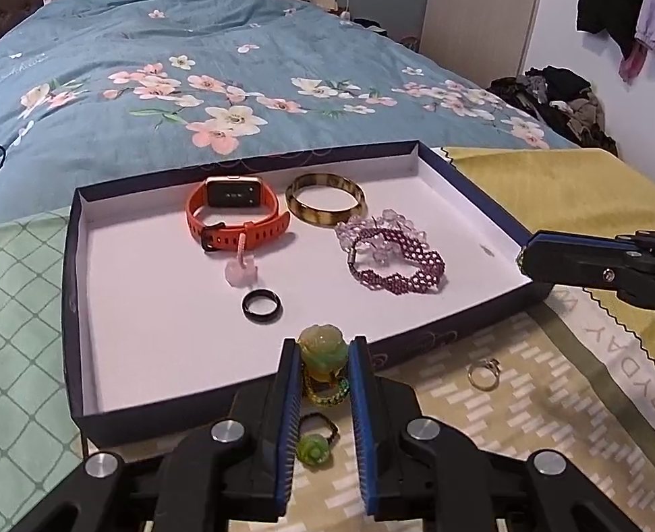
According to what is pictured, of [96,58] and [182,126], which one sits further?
[96,58]

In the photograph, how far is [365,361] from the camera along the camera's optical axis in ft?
0.356

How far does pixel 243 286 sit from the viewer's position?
251mm

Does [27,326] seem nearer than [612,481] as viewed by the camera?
No

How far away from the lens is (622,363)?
228 mm

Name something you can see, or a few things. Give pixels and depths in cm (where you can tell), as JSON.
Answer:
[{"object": "gold ring", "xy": [485, 374]}, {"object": "tray", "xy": [79, 297], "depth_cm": 21.1}, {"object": "purple woven bracelet", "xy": [403, 273]}, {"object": "clear bead bracelet", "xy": [389, 224]}, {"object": "green flower ring", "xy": [315, 448]}, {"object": "black ring", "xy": [262, 307]}]

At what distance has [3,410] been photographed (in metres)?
0.158

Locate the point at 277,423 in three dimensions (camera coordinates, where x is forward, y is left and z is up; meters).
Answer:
(0.085, 0.011, -0.034)

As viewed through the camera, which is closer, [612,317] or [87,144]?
[612,317]

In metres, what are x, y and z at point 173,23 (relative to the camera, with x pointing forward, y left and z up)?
(1.225, 0.549, 0.856)

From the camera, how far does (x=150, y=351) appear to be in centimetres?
20.6

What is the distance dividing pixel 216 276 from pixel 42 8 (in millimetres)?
1929

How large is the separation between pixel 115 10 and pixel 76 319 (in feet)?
5.705

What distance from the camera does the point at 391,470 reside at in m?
0.075

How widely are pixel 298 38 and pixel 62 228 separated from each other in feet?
3.705

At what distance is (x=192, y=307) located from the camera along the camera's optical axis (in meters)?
0.234

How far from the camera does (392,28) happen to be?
2361 millimetres

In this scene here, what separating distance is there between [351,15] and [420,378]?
8.372 feet
